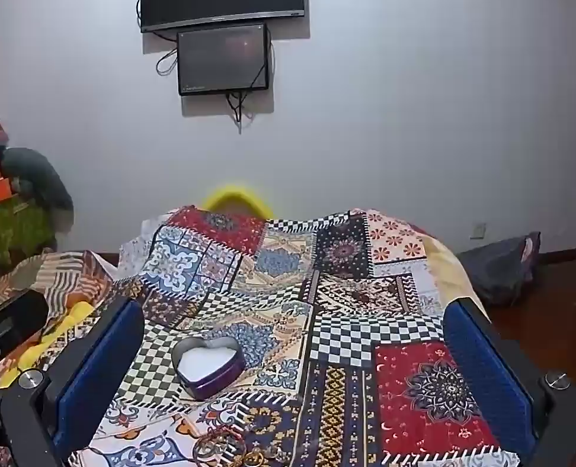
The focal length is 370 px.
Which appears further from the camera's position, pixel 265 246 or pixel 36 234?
pixel 36 234

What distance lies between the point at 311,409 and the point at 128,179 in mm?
1561

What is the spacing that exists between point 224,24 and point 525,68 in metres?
1.45

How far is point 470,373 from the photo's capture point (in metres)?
0.10

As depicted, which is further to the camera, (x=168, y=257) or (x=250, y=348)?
(x=168, y=257)

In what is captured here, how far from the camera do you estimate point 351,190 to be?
1641mm

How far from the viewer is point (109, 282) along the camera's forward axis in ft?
3.62

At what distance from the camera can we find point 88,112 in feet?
4.98

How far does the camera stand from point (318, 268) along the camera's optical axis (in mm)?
860

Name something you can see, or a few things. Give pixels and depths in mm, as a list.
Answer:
- tin (207,367): 461 mm

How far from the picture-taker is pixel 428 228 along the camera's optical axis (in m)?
1.70

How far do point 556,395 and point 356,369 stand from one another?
0.41 m

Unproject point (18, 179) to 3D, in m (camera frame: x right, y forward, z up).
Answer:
(-1.265, 1.361, 0.224)

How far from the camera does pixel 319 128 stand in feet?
5.05

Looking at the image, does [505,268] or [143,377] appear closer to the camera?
[143,377]

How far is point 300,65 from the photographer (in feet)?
4.74

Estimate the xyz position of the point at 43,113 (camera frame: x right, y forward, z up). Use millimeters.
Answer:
(-1272, 1514, 589)

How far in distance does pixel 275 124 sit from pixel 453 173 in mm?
866
